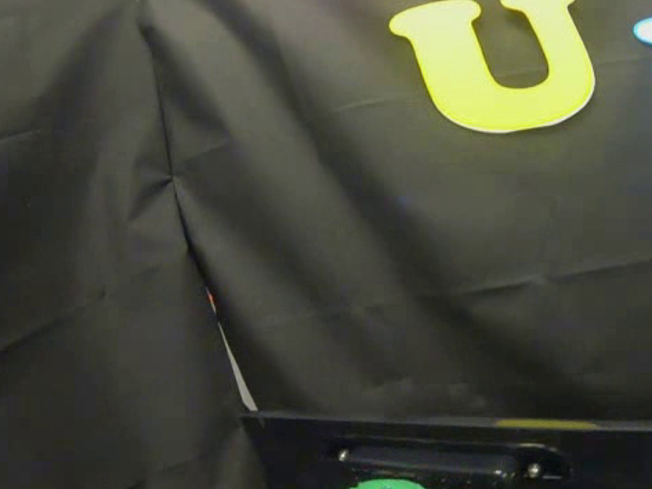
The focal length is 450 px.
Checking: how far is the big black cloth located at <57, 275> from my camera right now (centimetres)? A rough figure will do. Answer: Roughly 67 cm.
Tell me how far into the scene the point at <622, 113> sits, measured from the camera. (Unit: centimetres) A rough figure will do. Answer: About 61 cm.
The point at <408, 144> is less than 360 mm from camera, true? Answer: no
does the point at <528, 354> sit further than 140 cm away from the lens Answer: no
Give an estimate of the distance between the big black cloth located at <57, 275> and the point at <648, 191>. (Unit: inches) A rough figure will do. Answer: 39 in or so.
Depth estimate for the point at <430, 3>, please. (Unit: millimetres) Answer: It's roughly 709 mm from the lens.
